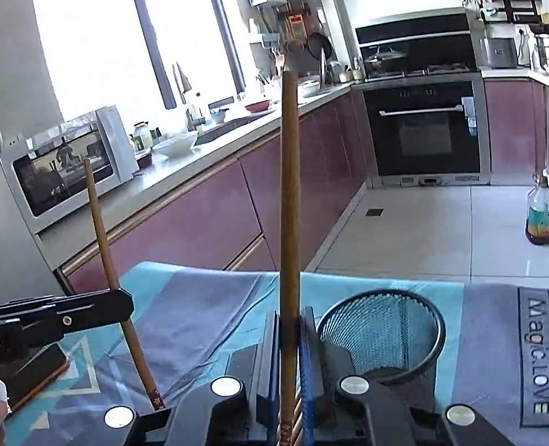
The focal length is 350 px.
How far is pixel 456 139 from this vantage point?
6.605 ft

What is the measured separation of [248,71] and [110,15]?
112.1 centimetres

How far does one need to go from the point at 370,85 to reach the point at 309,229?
116.0cm

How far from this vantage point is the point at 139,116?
1.638m

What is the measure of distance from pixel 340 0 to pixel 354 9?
14.3 centimetres

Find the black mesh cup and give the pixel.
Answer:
(382, 336)

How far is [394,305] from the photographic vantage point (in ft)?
0.777

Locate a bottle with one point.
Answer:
(542, 213)

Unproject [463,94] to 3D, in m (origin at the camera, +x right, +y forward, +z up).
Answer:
(1.194, 1.838, 0.831)

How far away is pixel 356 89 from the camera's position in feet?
7.169

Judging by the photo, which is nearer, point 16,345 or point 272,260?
point 16,345

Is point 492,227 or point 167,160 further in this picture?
point 492,227

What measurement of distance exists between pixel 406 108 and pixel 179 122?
57.40 inches

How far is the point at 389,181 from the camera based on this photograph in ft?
7.911

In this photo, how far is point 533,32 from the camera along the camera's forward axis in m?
1.290

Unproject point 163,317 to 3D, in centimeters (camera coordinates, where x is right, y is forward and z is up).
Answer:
(-15.6, 44.9, -13.0)

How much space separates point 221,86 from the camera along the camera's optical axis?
2.245 m

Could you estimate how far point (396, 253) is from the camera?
1.690 meters
